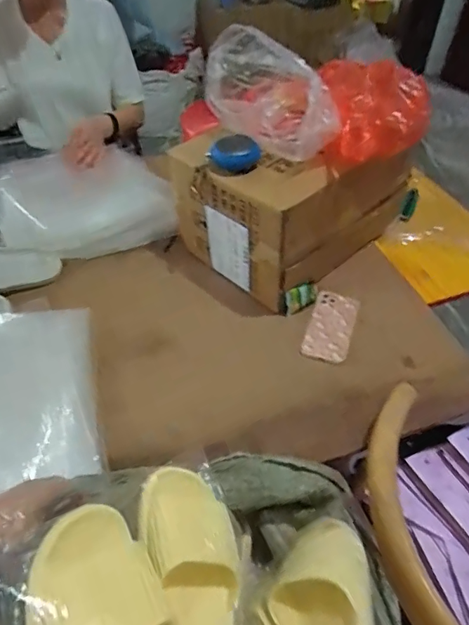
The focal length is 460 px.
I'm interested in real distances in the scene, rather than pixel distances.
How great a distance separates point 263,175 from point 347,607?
607 mm

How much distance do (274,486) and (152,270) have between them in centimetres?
50.0

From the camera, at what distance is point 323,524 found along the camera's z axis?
22.09 inches

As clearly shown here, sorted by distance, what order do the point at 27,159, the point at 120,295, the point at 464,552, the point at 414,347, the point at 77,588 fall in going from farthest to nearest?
the point at 27,159, the point at 120,295, the point at 414,347, the point at 464,552, the point at 77,588

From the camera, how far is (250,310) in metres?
0.913

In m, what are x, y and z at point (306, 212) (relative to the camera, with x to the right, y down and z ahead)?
(0.114, -0.159, 0.727)

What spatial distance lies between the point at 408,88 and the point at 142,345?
2.069 feet

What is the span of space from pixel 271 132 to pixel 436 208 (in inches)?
20.53

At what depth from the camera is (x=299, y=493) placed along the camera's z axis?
639mm

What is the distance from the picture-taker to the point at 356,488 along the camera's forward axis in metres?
0.773

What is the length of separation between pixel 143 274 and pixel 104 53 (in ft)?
2.257

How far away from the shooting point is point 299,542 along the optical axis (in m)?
0.553

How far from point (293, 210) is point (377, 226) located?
1.084 ft

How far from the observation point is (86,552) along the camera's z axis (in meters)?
0.400

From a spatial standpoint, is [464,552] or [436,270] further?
[436,270]

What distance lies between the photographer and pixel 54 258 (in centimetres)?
91.4

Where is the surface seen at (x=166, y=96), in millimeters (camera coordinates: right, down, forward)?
(-362, -1141, 2414)

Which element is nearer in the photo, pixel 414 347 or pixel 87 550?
pixel 87 550

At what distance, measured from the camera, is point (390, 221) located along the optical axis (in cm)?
99.0

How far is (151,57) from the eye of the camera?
2.406 m

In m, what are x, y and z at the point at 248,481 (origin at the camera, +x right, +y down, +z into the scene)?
(0.020, 0.235, 0.635)

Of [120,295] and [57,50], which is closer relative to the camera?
[120,295]

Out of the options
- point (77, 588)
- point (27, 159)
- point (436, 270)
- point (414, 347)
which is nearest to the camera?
point (77, 588)
